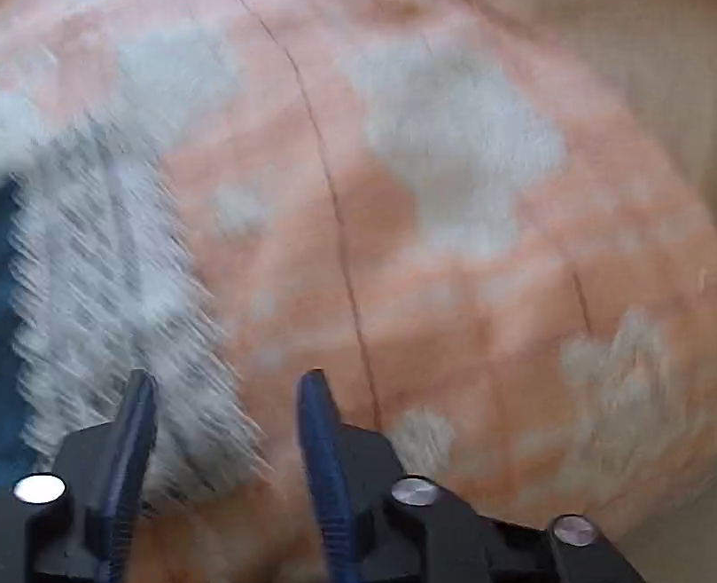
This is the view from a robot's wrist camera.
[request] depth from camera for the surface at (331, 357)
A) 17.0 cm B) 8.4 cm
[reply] A) 17.0 cm
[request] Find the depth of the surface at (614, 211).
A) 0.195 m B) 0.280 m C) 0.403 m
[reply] A) 0.195 m
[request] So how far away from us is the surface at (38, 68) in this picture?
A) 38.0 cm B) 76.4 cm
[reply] A) 38.0 cm
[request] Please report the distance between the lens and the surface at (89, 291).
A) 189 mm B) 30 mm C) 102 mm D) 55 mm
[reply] A) 189 mm
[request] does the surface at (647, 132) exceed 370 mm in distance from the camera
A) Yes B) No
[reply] B) No
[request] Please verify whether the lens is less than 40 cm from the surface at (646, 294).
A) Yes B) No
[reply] A) Yes
